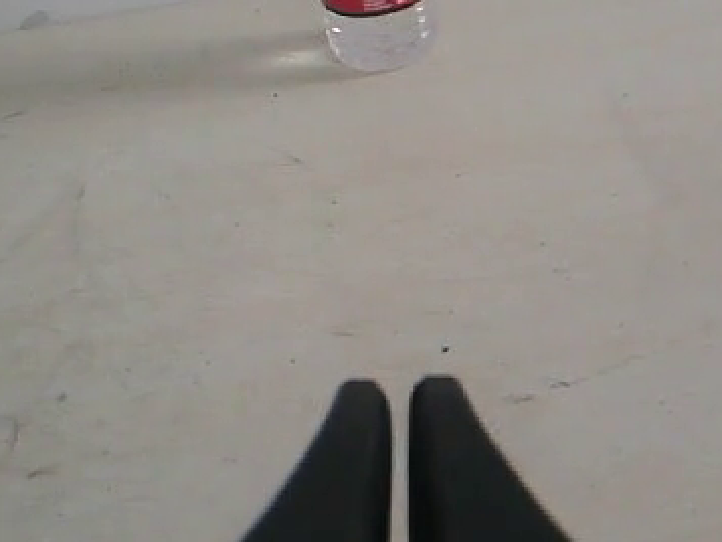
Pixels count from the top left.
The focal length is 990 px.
1. The spot at pixel (551, 458) or the spot at pixel (166, 221), farther from camera?
The spot at pixel (166, 221)
2. The spot at pixel (419, 272) or the spot at pixel (613, 1), farther from camera?
The spot at pixel (613, 1)
3. The spot at pixel (166, 316) or the spot at pixel (490, 41), farther from camera?
The spot at pixel (490, 41)
